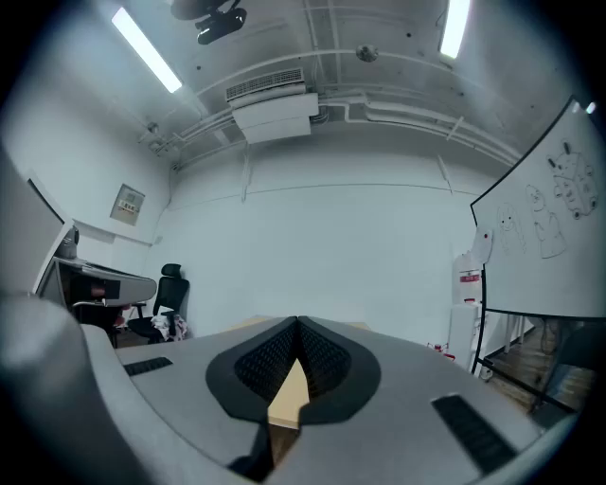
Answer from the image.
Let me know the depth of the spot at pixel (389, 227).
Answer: 126.4 cm
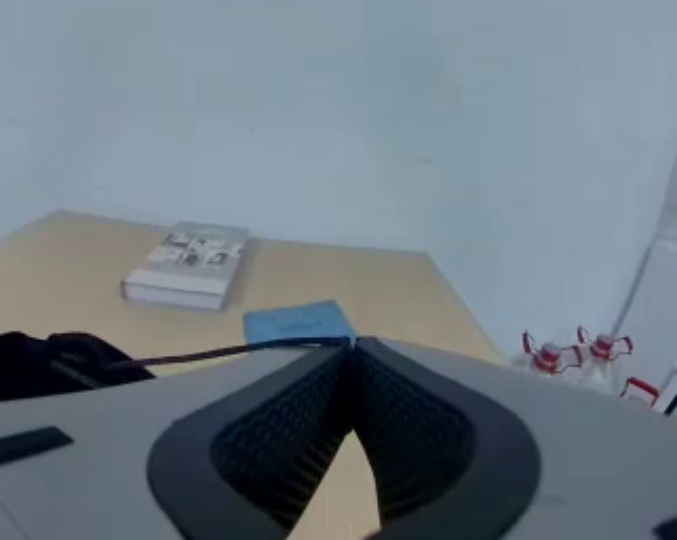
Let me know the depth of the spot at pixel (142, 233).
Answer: 70.0 cm
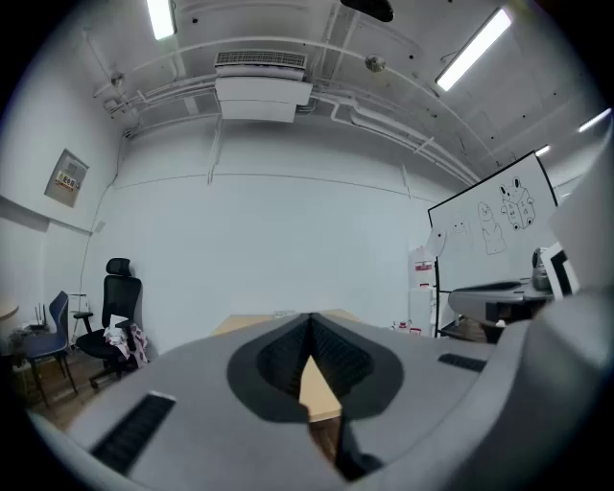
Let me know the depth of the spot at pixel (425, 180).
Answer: 205.7 cm
